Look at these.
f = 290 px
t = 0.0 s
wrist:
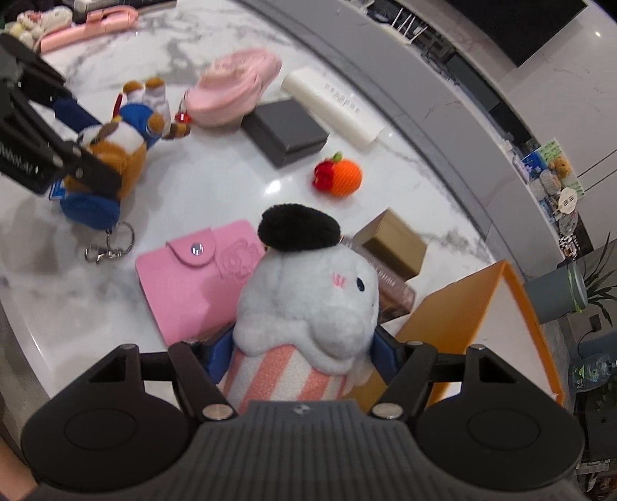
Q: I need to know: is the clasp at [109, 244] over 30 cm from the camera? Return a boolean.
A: False
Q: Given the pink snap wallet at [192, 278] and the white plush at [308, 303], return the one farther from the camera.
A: The pink snap wallet.
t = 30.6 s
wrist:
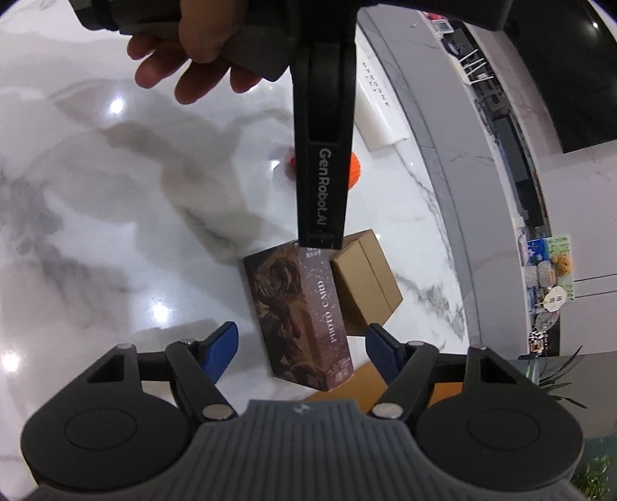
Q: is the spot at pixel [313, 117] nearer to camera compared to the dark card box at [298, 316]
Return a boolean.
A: True
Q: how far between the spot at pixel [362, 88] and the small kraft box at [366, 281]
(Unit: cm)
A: 22.4 cm.
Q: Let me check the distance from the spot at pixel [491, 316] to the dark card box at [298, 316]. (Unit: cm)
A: 157.3 cm.
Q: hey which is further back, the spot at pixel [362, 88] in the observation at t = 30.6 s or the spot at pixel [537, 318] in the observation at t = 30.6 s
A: The spot at pixel [537, 318] in the observation at t = 30.6 s.
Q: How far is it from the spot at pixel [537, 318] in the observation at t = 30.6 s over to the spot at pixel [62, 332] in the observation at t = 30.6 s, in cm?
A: 184.7 cm.
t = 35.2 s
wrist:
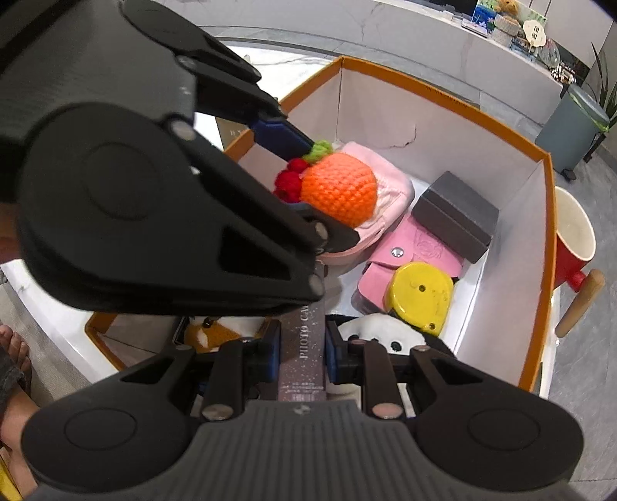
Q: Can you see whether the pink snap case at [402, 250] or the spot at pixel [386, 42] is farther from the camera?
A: The spot at pixel [386, 42].
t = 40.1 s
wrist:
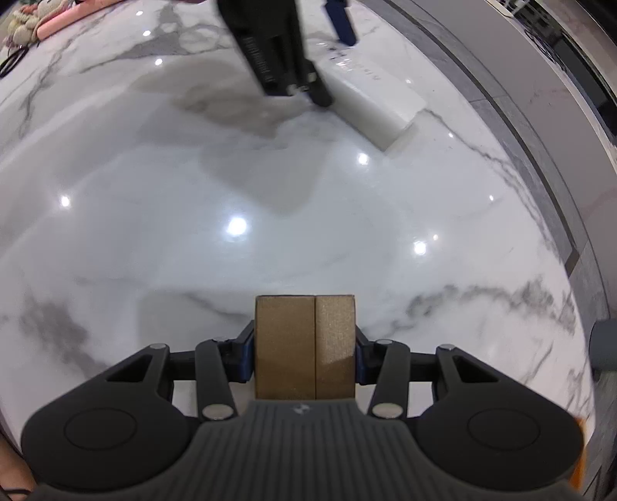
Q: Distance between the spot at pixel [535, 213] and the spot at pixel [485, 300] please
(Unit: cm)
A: 14.4 cm.
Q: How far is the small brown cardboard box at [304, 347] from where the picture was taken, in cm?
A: 10.1 cm.
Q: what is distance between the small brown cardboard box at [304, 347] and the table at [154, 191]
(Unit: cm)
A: 16.1 cm.
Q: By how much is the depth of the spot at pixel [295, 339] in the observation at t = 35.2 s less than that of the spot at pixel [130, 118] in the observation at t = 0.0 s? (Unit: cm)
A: 3.4 cm.
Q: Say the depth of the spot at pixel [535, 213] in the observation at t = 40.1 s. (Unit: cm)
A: 25.0 cm.
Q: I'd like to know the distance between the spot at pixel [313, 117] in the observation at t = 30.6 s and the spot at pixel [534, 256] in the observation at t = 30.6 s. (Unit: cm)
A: 171.3 cm.
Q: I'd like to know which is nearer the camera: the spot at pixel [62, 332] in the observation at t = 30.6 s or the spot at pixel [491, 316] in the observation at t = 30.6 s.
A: The spot at pixel [62, 332] in the observation at t = 30.6 s.
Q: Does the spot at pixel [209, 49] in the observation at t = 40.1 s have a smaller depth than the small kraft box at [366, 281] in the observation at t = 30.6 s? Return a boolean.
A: False
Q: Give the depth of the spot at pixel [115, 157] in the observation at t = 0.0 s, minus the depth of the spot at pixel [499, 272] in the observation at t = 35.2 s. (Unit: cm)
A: -7.6 cm.
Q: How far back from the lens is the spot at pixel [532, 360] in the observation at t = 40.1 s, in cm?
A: 20.9 cm.
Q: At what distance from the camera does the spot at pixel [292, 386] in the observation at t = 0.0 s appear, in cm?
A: 8.4 cm.
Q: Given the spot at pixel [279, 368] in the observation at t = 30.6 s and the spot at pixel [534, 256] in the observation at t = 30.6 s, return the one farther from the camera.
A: The spot at pixel [534, 256] in the observation at t = 30.6 s.
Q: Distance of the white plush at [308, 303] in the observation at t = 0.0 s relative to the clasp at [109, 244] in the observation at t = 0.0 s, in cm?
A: 19.0 cm.
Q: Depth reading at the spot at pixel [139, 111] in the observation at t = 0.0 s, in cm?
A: 15.8 cm.
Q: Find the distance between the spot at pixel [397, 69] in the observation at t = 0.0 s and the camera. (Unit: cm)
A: 126.0 cm.
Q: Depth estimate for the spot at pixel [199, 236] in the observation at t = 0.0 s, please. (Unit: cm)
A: 21.3 cm.
